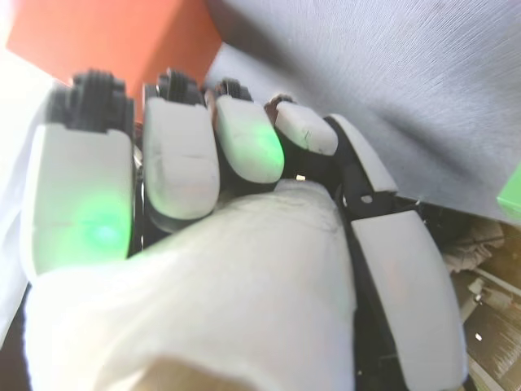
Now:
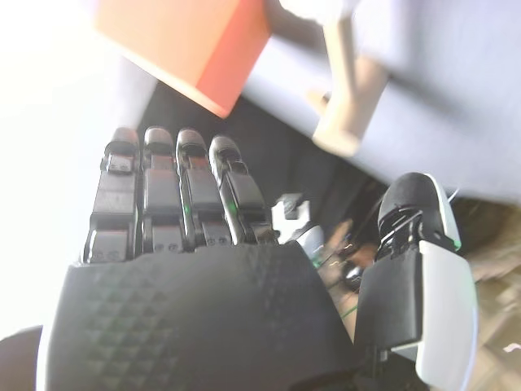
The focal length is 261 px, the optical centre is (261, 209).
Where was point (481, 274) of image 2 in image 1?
[454, 266]
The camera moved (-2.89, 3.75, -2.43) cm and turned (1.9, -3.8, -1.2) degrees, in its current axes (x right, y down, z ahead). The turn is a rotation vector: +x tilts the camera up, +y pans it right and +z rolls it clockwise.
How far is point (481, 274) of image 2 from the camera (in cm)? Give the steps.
Same point in image 1: (454, 266)
Lens distortion: too large to triangulate
Depth: about 136.7 cm
